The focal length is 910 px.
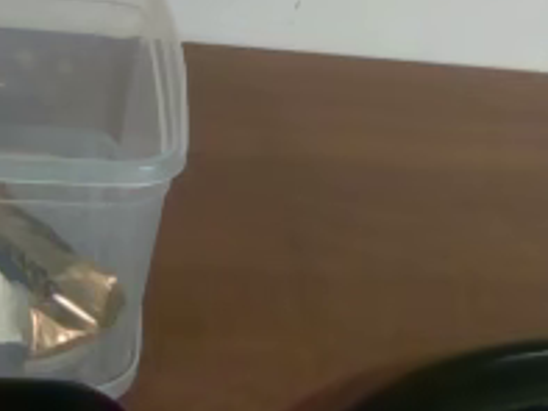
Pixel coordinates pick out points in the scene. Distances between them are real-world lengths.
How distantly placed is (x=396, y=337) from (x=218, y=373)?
0.08 metres

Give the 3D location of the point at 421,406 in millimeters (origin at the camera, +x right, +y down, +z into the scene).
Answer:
(52, 73, 338)

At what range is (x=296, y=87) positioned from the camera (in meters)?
0.59

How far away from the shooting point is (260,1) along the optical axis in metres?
0.62

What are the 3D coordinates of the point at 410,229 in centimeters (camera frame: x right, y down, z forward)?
(6.8, 1.2, 47.0)

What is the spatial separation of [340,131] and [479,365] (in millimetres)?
222

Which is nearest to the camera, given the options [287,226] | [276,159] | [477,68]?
[287,226]

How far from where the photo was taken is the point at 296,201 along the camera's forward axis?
0.47 m

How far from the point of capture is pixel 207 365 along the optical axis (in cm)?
35.9

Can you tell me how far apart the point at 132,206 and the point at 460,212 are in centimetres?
25.7

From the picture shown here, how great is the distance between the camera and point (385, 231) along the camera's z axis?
0.46 metres

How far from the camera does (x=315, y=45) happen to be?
2.109ft

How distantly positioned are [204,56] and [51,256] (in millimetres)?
343

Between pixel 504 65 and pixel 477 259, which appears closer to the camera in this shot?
pixel 477 259

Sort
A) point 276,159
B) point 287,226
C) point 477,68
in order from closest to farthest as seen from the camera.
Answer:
1. point 287,226
2. point 276,159
3. point 477,68

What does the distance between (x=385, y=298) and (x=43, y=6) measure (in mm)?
212

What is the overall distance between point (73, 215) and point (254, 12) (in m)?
0.38

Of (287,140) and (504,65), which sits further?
(504,65)

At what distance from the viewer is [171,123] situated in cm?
29.8

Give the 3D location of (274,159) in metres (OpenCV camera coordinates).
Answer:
(-0.001, -0.026, 0.508)

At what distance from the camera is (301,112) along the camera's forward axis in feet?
1.84

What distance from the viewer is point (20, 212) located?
0.27 metres
